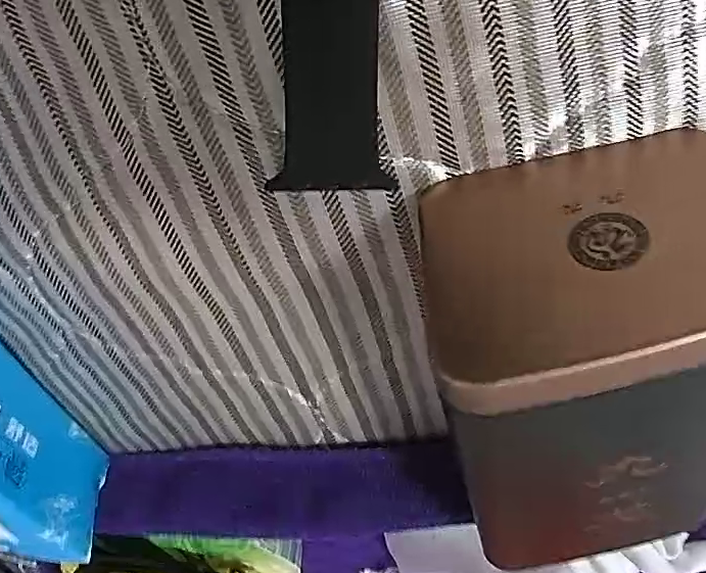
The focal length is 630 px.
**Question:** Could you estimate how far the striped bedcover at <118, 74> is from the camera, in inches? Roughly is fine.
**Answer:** 5 inches.

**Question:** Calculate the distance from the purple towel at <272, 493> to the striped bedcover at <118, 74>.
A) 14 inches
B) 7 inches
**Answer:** B)

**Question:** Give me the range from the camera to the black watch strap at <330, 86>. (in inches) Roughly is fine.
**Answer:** 5 inches.

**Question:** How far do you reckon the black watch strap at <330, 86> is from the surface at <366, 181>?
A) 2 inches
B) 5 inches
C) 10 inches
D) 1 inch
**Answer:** D)

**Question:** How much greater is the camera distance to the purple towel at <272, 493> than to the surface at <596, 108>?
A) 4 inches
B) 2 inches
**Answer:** A)

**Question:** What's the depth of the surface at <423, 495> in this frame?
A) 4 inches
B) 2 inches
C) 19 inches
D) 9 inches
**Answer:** D)

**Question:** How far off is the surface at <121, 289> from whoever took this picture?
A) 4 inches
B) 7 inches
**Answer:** B)

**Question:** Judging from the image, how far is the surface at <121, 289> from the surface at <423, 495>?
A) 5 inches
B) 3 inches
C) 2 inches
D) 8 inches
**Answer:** A)

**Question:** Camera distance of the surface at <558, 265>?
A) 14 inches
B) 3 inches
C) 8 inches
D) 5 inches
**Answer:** D)

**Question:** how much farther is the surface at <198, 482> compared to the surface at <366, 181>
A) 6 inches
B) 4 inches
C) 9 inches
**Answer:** B)

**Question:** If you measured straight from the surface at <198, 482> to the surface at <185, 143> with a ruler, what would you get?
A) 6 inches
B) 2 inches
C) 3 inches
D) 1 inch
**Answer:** A)

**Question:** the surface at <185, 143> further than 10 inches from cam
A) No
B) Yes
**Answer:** A)

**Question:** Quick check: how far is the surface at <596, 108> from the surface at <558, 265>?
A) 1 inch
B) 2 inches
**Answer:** B)

